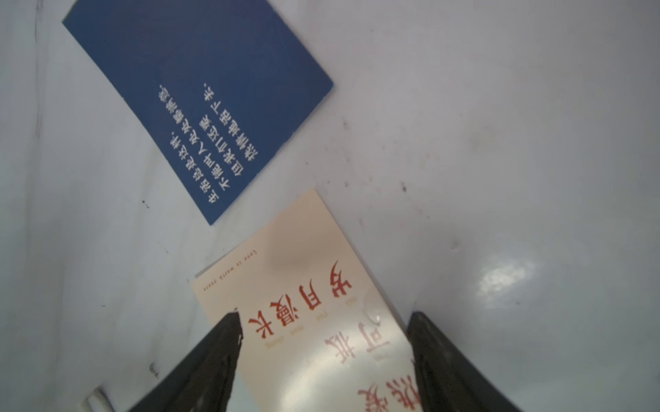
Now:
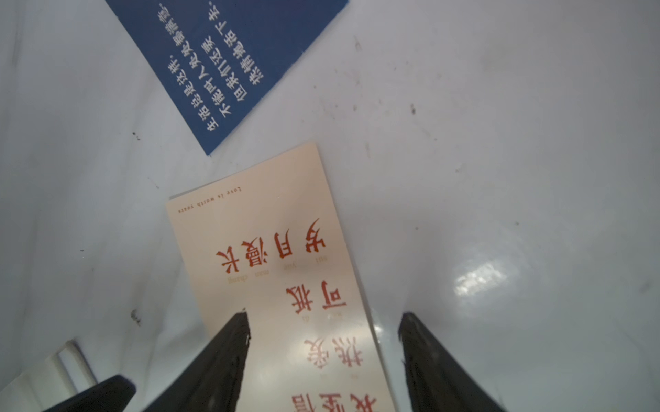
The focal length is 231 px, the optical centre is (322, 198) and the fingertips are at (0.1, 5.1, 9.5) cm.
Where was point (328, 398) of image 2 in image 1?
out of view
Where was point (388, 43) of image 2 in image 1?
[376, 123]
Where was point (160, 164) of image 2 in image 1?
[168, 231]
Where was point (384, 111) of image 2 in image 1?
[375, 187]
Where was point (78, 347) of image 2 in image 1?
[104, 395]
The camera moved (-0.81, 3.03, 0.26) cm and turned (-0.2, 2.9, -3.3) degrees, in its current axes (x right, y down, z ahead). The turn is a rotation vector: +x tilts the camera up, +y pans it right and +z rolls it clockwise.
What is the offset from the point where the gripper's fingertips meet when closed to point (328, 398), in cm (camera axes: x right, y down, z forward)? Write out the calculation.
Same point in image 1: out of view, so can't triangulate
Depth by eye ≈ 11.6 cm
Right of the camera ≈ 0.3 cm
Down from the camera ≈ 9.4 cm
Offset = (right, down, depth) - fingertips = (0.3, 9.4, 11.6) - (0.1, 5.1, 9.5) = (0.2, 4.3, 2.1) cm
Would closing now pinch that exact spot? no
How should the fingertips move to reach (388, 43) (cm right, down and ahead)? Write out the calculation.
Same point in image 1: (376, 123)
Lens distortion: small
With the camera's turn undone = (376, 123) rotated by (0.2, -2.9, 3.3) degrees = (368, 126)
Parallax in y = 126 - 43 = 83 px
Pixels from centre = 126 - 198 = -72 px
Depth = (focal length · move down - pixels from centre · move ahead) / parallax = (231 · 3.03 - (-72) · 0.26) / 83 = (699.93 - (-18.72)) / 83 = 718.65 / 83 = 8.7 cm
Right of the camera ≈ 2.5 cm
Down from the camera ≈ -5.4 cm
Offset = (right, down, depth) - fingertips = (2.5, -5.4, 8.7) - (0.1, 5.1, 9.5) = (2.4, -10.5, -0.8) cm
Would closing now pinch that exact spot? no
